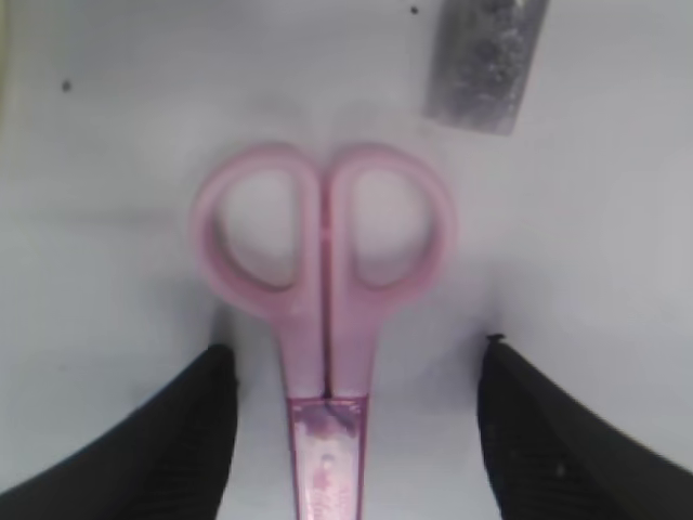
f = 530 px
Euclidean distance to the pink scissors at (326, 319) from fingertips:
0.019 meters
